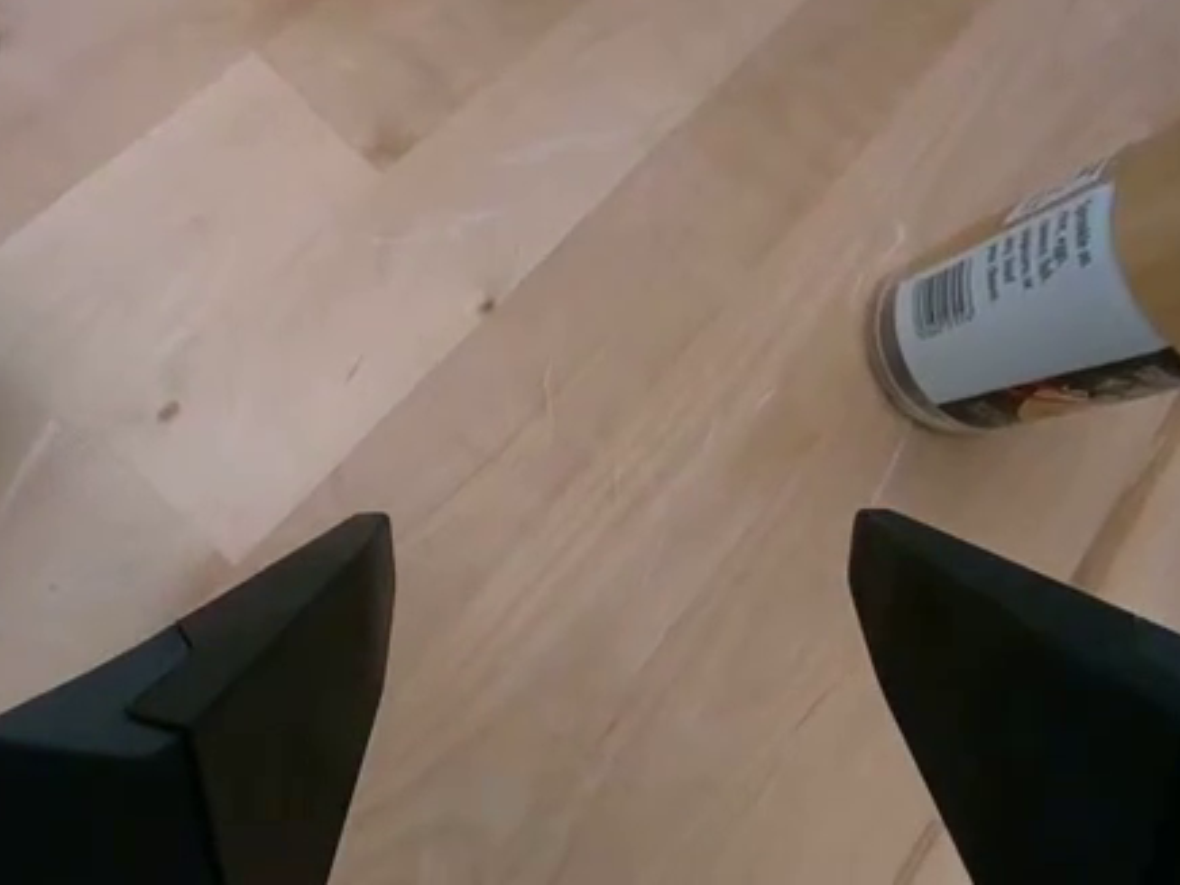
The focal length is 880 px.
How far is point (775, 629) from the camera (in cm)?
24.2
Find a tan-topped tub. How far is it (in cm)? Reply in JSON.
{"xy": [1124, 263], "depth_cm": 18.4}
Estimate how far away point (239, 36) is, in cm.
23.0
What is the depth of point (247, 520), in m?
0.208
